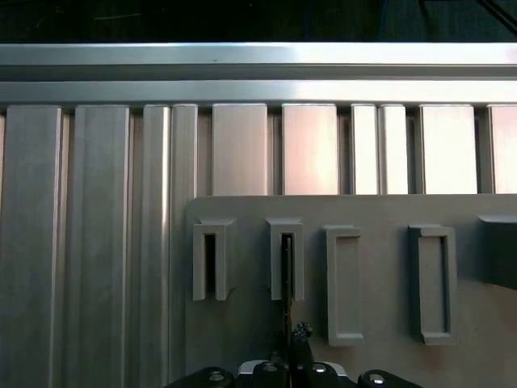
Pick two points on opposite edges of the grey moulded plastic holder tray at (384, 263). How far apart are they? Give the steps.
True span: about 15.7 cm
Opposite edges: (191, 282), (495, 280)
Apparent span = sqrt((495 - 191)^2 + (282 - 280)^2) = 304 px
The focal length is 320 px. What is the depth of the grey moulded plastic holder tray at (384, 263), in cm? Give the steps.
Distance = focal length * true span / apparent span = 320 * 15.7 / 304 = 16.5 cm
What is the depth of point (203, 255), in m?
0.149
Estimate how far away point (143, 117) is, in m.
0.180
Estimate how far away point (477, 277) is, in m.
0.172
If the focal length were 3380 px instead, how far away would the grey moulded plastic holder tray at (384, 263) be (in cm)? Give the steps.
Distance = focal length * true span / apparent span = 3380 * 15.7 / 304 = 174.6 cm
